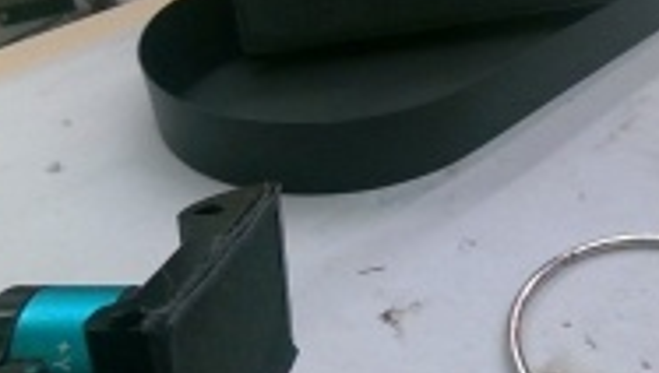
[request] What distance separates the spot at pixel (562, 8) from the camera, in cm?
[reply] 36.1 cm
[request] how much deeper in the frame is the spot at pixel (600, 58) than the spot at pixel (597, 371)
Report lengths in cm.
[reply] 13.0 cm
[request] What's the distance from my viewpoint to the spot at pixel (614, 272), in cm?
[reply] 22.5 cm
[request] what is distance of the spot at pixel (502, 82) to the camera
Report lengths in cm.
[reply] 28.1 cm
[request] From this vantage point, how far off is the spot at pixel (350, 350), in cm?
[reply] 21.4 cm
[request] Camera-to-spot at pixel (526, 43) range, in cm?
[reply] 35.4 cm
